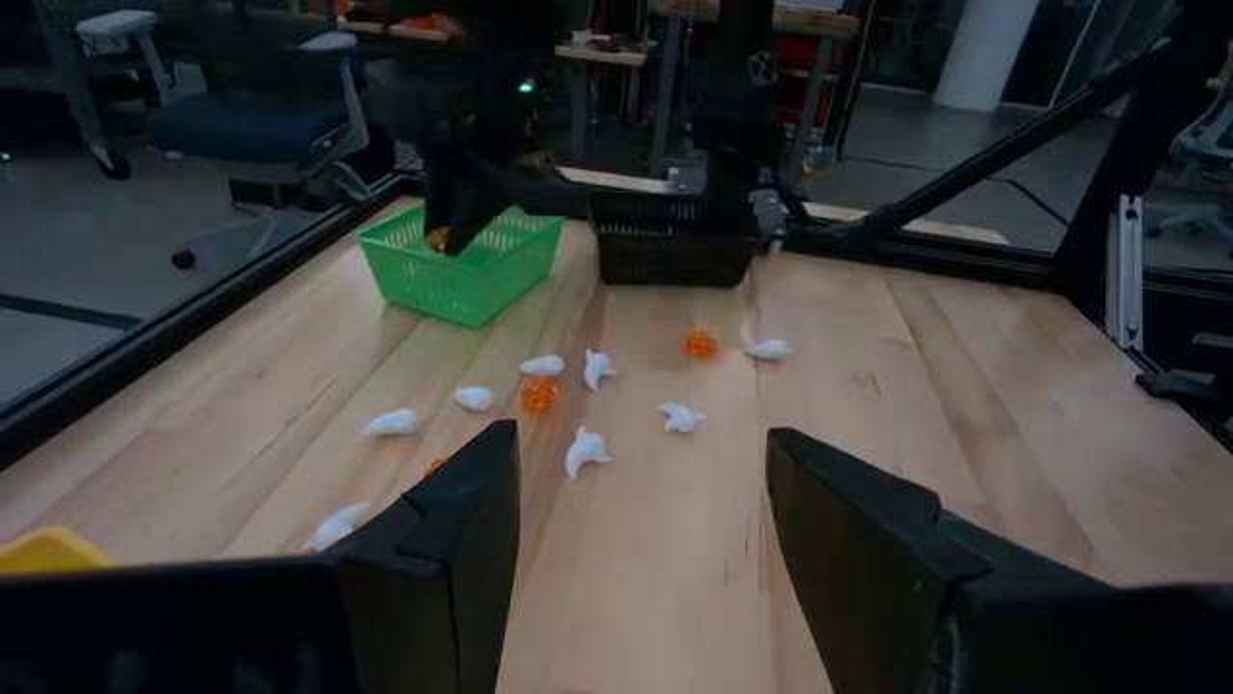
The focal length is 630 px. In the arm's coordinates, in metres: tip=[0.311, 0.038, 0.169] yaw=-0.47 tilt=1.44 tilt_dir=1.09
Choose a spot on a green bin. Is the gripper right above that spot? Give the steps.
Green bin: at (459, 290)
Going straight down, the gripper lands: below the picture
Gap right in the picture ≈ -0.116 m
Gap up in the picture ≈ 0.332 m
Picture right, in the arm's axes = (cos(yaw), sin(yaw)) = (cos(-0.47), sin(-0.47)) = (0.892, -0.453)
Picture up, in the arm's axes = (-sin(yaw), cos(yaw)) = (0.453, 0.892)
Move = gap right · picture right + gap up · picture up = -0.116 · (0.892, -0.453) + 0.332 · (0.453, 0.892) = (0.047, 0.349) m
Target = tip + move = (0.311, 0.038) + (0.047, 0.349) = (0.358, 0.387) m
Distance to move = √(0.047² + 0.349²) = 0.352 m
Lined up (within 0.02 m)? 0.352 ≥ 0.02, so no
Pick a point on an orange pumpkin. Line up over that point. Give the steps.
Orange pumpkin: at (700, 346)
Going straight down, the gripper lands: below the picture
Gap right in the picture ≈ 0.064 m
Gap up in the picture ≈ 0.337 m
Picture right, in the arm's axes = (cos(yaw), sin(yaw)) = (cos(-0.47), sin(-0.47)) = (0.892, -0.453)
Picture up, in the arm's axes = (-sin(yaw), cos(yaw)) = (0.453, 0.892)
Move = gap right · picture right + gap up · picture up = 0.064 · (0.892, -0.453) + 0.337 · (0.453, 0.892) = (0.210, 0.272) m
Target = tip + move = (0.311, 0.038) + (0.210, 0.272) = (0.521, 0.310) m
Distance to move = √(0.210² + 0.272²) = 0.344 m
Lined up before moving (within 0.02 m)? 0.344 ≥ 0.02, so no
